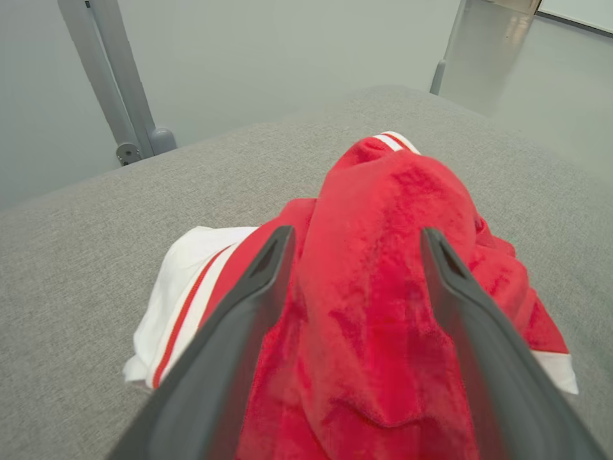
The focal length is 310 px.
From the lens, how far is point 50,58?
46.0 centimetres

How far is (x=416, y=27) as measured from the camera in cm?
87.1

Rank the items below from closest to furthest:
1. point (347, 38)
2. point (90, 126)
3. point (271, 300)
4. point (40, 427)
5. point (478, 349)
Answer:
point (478, 349)
point (271, 300)
point (40, 427)
point (90, 126)
point (347, 38)

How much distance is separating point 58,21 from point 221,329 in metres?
0.58

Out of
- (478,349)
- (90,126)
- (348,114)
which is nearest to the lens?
(478,349)

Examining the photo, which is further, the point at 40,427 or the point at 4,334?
the point at 4,334

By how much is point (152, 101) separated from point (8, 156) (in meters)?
0.23

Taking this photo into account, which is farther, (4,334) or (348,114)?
(348,114)

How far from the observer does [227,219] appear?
10.74 inches

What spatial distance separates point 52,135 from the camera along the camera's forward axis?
1.703ft

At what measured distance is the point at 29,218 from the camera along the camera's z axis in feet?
0.93

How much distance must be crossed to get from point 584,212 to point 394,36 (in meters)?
0.76

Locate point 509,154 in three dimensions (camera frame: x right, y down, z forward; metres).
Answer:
(0.274, -0.102, 0.388)

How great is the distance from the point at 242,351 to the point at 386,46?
0.99 meters

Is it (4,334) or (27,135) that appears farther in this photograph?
(27,135)

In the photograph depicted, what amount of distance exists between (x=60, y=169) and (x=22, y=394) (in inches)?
19.49

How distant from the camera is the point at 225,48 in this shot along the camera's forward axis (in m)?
0.60

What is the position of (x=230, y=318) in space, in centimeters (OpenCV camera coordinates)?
(-1.7, 2.0, 7.5)

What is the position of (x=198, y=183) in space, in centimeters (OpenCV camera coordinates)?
(-10.3, -4.5, 31.2)

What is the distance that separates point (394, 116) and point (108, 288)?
395mm

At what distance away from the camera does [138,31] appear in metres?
0.51

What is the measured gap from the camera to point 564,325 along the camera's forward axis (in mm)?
222

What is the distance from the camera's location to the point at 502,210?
30.4cm
